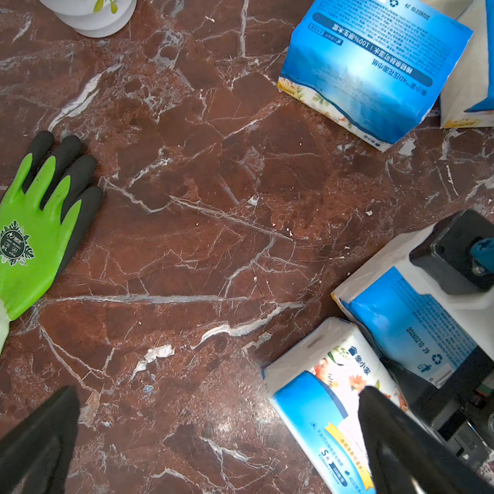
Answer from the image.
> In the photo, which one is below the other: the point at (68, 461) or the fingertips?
The point at (68, 461).
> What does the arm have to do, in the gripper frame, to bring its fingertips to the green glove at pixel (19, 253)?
Left by 8.3 in / down by 2.0 in / forward by 7.7 in.
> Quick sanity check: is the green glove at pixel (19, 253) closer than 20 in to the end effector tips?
Yes.
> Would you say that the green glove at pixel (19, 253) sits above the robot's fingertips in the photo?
Yes.
